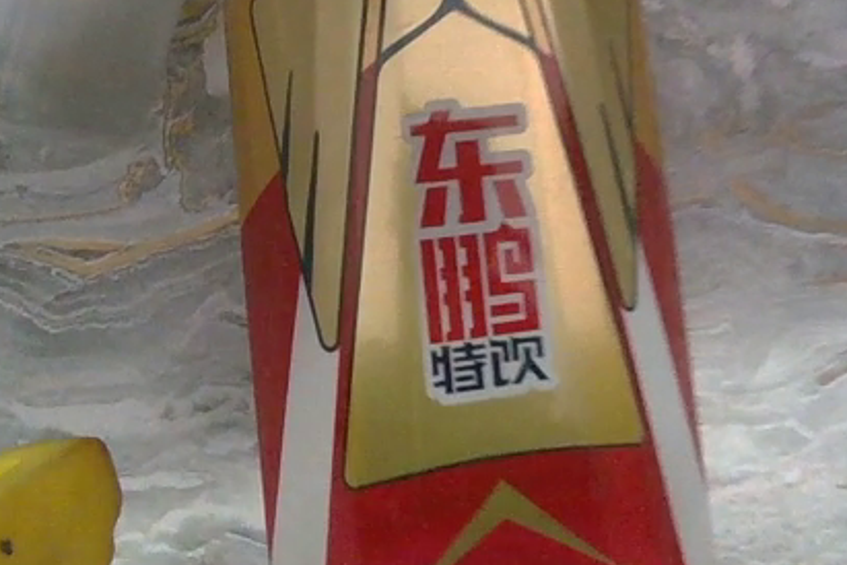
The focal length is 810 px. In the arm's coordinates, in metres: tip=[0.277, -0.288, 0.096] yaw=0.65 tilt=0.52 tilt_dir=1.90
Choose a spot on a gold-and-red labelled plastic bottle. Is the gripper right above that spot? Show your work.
Gold-and-red labelled plastic bottle: at (456, 300)
Spot straight below the gripper: (503, 453)
Error right in the picture ~ -0.006 m
Error up in the picture ~ 0.020 m
Picture right, in the arm's axes = (cos(yaw), sin(yaw)) = (cos(0.65), sin(0.65)) = (0.796, 0.605)
Picture up, in the arm's axes = (-sin(yaw), cos(yaw)) = (-0.605, 0.796)
Move = error right * picture right + error up * picture up = -0.006 * (0.796, 0.605) + 0.020 * (-0.605, 0.796) = (-0.017, 0.012) m
New position = tip + move = (0.277, -0.288) + (-0.017, 0.012) = (0.260, -0.276) m
Distance to move = sqrt((-0.017)**2 + 0.012**2) = 0.021 m
Lined up (within 0.02 m)? 0.021 >= 0.02, so no
